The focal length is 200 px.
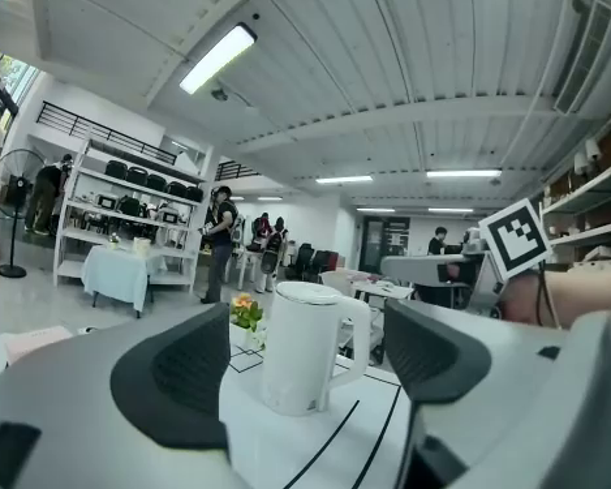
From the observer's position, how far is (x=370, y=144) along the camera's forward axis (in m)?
2.812

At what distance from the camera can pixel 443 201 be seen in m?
4.349

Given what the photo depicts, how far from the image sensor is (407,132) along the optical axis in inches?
90.76

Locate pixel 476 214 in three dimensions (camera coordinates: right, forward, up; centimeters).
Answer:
(459.3, 422.8, 64.6)

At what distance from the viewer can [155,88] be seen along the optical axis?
168.6cm

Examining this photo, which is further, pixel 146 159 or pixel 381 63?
pixel 146 159

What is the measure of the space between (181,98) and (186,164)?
513.8cm

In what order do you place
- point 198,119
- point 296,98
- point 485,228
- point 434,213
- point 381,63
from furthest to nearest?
point 434,213
point 198,119
point 296,98
point 381,63
point 485,228

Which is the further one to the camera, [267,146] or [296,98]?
[267,146]

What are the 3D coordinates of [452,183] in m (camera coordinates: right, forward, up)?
(3.178, 3.466, 1.221)

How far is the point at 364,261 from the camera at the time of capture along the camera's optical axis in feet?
18.537

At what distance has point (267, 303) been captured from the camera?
3.357 metres

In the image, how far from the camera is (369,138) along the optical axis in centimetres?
266.9

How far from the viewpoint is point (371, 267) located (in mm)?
5536

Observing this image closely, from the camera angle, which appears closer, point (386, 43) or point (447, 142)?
point (386, 43)

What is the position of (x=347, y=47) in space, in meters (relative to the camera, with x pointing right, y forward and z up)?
(0.372, 1.212, 1.752)

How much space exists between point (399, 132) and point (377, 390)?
298.3 cm

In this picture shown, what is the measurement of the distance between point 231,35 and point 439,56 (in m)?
1.807

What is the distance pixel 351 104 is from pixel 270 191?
3664mm

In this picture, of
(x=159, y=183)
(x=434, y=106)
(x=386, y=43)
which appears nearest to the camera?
(x=386, y=43)

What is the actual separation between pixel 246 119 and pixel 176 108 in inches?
49.01

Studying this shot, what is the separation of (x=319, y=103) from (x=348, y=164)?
71.83 inches

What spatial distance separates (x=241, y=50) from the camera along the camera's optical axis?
104.8cm
